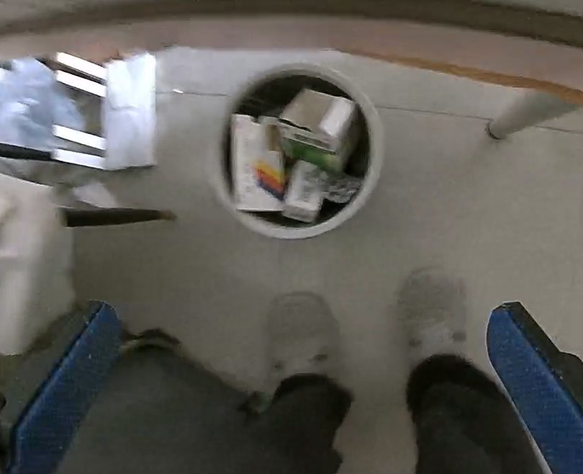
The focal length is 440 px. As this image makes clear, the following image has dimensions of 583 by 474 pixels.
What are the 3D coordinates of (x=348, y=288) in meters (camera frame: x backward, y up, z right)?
(-0.883, -0.104, 0.113)

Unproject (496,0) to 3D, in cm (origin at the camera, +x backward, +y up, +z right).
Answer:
(-14.2, 9.0, 8.0)

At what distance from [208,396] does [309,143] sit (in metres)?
0.558

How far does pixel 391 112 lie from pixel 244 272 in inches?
17.61

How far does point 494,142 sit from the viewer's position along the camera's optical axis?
789 mm

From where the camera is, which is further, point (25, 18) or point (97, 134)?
point (97, 134)

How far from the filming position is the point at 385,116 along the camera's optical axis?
0.841m

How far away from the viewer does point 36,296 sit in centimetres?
57.4

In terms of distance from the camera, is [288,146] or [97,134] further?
[97,134]

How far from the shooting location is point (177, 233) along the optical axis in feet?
3.193

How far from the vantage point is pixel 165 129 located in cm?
96.6

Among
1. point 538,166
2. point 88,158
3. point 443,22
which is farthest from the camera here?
point 88,158

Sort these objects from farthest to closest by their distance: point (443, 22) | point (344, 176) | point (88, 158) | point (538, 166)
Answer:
1. point (88, 158)
2. point (538, 166)
3. point (344, 176)
4. point (443, 22)

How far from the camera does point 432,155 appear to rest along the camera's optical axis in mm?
823

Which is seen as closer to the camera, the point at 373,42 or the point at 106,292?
the point at 373,42

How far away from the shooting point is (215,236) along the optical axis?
95.0 centimetres

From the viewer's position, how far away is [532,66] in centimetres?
16.4

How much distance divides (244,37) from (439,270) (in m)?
0.724

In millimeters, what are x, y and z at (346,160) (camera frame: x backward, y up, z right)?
(-642, 112, 81)

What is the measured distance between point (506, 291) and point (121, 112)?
925mm

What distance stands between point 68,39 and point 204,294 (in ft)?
2.574

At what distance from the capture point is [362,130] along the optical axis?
2.028 feet

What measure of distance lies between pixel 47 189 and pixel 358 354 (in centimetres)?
65.4
